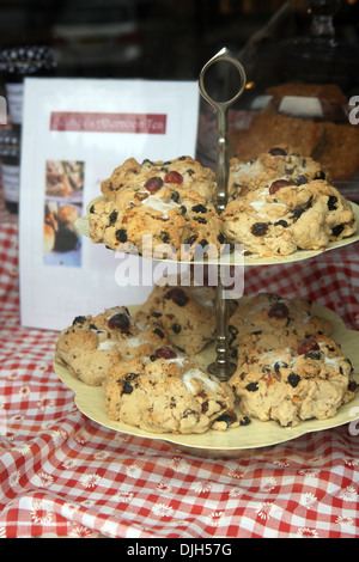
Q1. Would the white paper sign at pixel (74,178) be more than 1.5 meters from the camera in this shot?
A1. No.

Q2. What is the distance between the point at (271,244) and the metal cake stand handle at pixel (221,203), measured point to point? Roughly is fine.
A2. 0.08 meters.

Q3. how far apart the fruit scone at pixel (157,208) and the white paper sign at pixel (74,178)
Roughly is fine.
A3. 0.30 meters.

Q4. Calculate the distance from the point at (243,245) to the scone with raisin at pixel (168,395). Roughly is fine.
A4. 0.15 meters.

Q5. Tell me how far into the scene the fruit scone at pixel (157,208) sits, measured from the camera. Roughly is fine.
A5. 0.94 meters.

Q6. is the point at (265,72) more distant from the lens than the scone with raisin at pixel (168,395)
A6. Yes.

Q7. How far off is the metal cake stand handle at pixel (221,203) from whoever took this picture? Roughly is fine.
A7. 0.98 meters.

